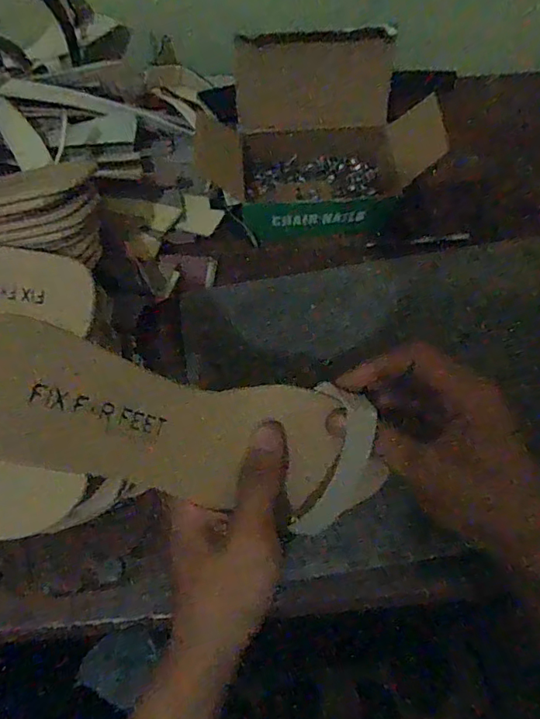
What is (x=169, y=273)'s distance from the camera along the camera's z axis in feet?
1.225

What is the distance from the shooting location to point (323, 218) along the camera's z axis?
15.32 inches

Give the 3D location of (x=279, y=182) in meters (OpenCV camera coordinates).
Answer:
(0.008, -0.149, 0.419)

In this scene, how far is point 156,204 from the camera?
1.263ft

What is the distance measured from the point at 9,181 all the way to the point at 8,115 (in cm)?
6.5

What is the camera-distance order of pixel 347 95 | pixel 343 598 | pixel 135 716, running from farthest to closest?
pixel 347 95 → pixel 343 598 → pixel 135 716

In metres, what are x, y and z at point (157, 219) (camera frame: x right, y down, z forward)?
(-0.087, -0.109, 0.383)

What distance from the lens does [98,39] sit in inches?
15.53

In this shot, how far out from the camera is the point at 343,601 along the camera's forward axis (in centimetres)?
33.3

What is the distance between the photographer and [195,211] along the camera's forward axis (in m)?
0.397

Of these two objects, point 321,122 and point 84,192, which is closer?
point 84,192

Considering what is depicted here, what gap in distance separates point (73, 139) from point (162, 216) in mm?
83

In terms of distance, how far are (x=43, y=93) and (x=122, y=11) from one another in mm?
101

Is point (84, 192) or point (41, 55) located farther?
point (41, 55)

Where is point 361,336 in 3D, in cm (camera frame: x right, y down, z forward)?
(6.7, -1.7, 36.9)

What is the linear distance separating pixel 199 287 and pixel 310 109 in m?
0.170

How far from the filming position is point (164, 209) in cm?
38.7

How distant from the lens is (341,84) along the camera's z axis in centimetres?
38.8

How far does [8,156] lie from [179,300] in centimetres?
16.0

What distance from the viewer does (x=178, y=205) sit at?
1.290 feet

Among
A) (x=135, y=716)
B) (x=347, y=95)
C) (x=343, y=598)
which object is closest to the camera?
(x=135, y=716)

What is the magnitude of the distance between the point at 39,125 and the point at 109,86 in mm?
67
